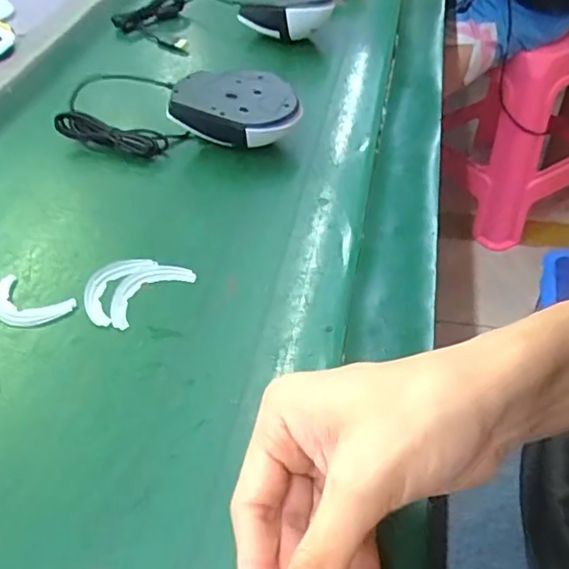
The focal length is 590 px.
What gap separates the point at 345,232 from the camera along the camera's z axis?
42.5 centimetres

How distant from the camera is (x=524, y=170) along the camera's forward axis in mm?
1389

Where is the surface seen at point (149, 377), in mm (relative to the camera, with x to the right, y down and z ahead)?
(-79, 55, 345)

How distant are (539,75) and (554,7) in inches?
5.10

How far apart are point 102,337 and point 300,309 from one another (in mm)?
126

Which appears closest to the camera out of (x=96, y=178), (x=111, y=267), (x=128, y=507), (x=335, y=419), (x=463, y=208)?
(x=335, y=419)

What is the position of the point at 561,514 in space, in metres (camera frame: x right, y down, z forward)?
(0.142, 0.118, 0.301)

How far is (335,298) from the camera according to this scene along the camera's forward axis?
0.385m

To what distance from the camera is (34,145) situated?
597 millimetres

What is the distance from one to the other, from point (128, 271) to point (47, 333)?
6.7 centimetres

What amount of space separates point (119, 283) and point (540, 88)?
3.763ft

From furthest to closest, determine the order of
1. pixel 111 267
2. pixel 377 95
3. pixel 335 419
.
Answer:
1. pixel 377 95
2. pixel 111 267
3. pixel 335 419

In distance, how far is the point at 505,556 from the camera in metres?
0.337

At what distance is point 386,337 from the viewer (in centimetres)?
35.8

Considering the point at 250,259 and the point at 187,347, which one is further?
the point at 250,259

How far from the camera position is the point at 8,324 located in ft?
1.250

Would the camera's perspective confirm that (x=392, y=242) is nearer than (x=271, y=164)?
Yes

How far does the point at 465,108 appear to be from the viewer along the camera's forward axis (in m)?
1.689

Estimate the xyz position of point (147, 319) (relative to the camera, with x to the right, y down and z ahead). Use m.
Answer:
(-0.088, 0.023, 0.378)

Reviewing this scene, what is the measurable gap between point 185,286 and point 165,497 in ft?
0.478

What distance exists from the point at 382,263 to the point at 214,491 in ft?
0.609

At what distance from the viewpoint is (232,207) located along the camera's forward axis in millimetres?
465

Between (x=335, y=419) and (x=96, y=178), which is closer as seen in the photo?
(x=335, y=419)
